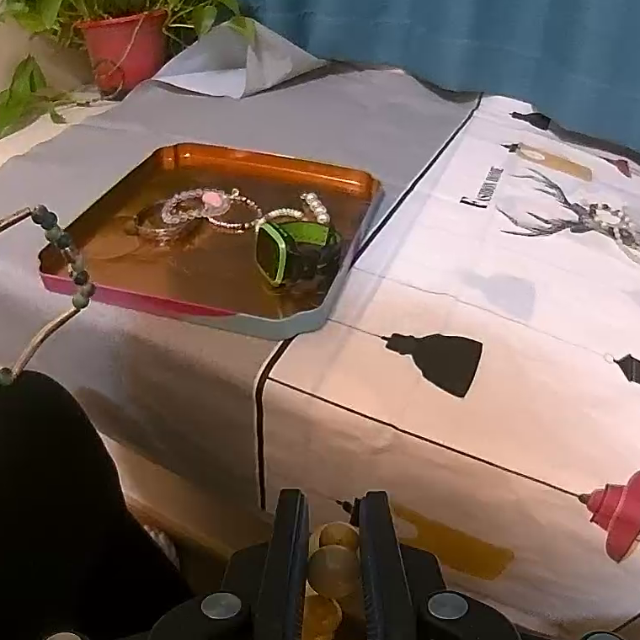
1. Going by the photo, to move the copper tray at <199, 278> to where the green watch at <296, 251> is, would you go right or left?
right
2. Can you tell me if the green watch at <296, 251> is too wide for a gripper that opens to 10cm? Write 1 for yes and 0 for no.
0
